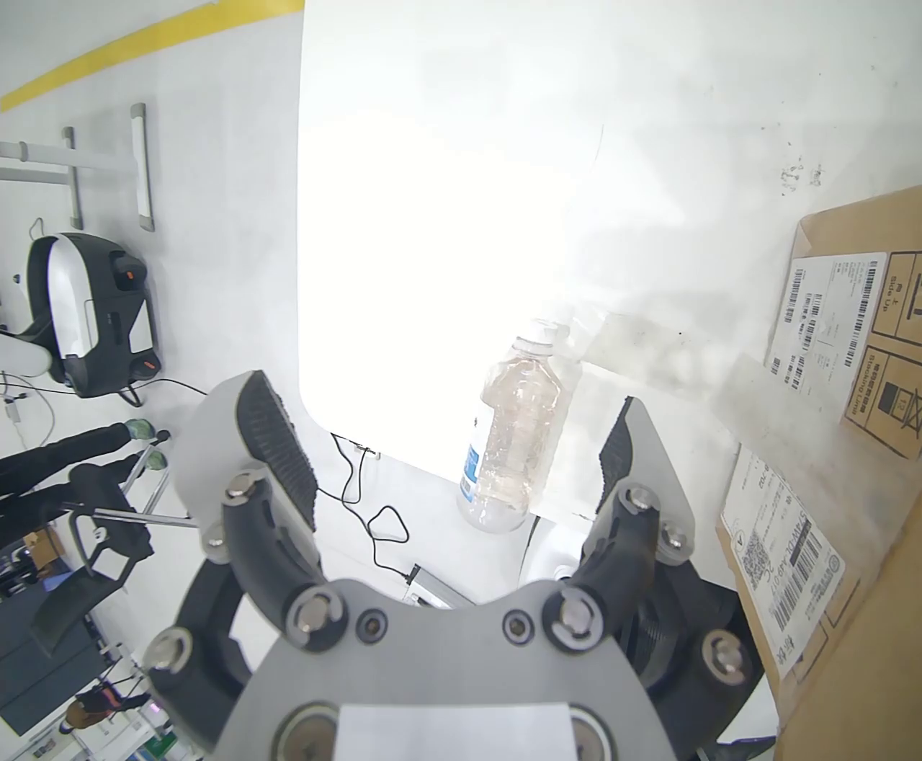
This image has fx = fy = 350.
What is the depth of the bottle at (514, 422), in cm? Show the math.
Actual span ≈ 18.4 cm
Edge pixels: (489, 532), (539, 320)
Span in the image = √((539 - 489)² + (532 - 320)²) = 218 px
Distance = focal length × actual span / span in the image = 350 × 18.4 / 218 = 29.5 cm
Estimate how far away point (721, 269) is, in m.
0.227
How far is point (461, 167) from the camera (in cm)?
27.6
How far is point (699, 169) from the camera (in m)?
0.216
